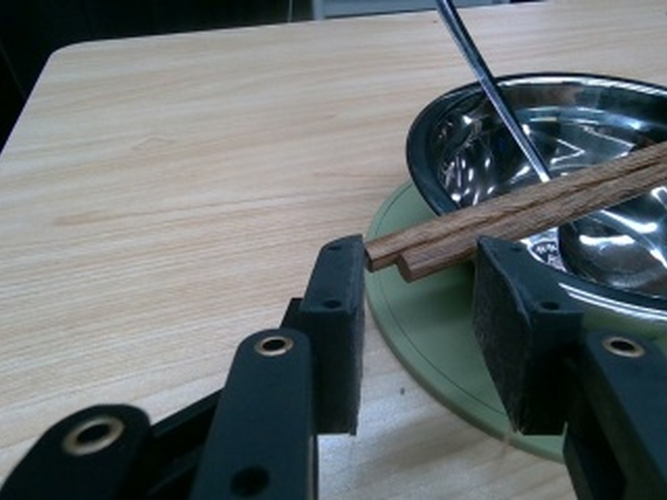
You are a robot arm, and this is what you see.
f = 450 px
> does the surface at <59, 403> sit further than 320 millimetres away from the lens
No.
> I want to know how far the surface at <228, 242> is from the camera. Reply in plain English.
Seen from the camera, the surface at <228, 242> lies at a depth of 195 millimetres.
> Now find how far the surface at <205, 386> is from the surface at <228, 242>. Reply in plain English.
As the crow flies, the surface at <228, 242> to the surface at <205, 386> is 67 millimetres.
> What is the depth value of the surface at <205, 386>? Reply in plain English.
From where the picture was taken, the surface at <205, 386> is about 147 millimetres away.
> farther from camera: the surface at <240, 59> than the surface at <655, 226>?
Yes.
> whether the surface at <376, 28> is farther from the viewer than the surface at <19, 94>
No.
